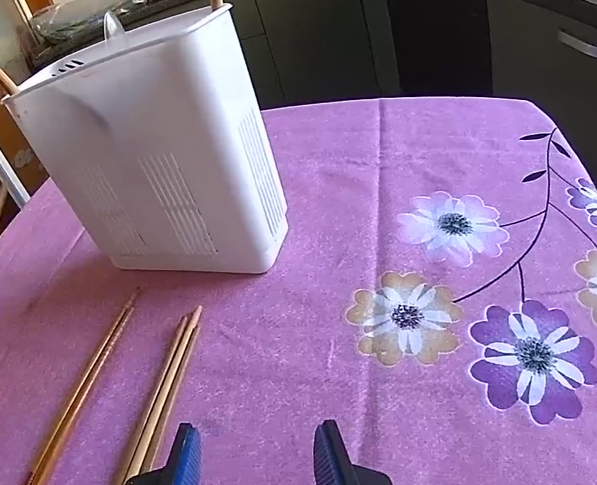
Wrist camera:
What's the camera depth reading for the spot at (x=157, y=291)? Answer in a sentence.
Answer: I'd say 28.8 cm.
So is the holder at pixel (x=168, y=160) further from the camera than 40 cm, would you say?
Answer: no
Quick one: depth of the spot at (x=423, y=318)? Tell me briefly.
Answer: About 22.7 cm from the camera.
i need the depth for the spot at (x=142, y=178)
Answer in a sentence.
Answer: That's 23.8 cm.
